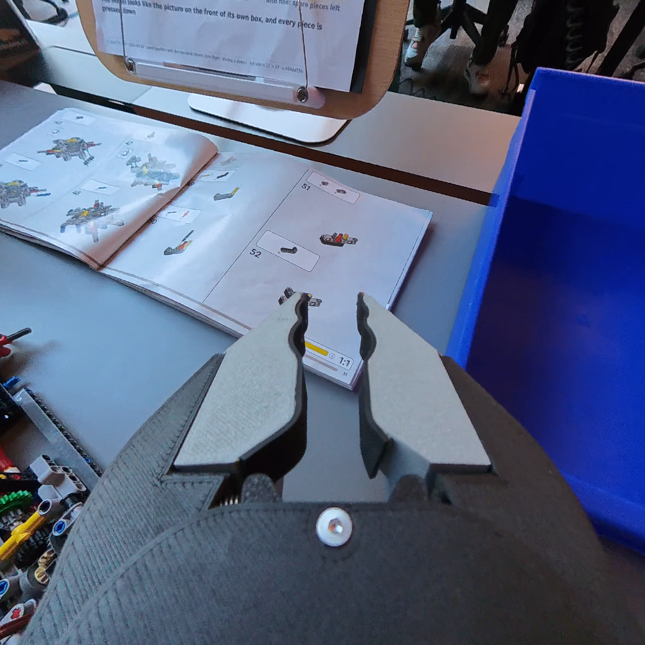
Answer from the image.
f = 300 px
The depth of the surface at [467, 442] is 6.7 centimeters.
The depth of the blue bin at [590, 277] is 25.1 centimeters.
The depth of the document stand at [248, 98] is 30.7 centimeters.
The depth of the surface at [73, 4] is 263.5 centimeters.
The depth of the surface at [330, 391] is 22.0 centimeters.
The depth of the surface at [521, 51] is 145.5 centimeters.
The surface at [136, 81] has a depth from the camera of 33.9 centimeters.
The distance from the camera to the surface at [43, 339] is 25.7 centimeters.
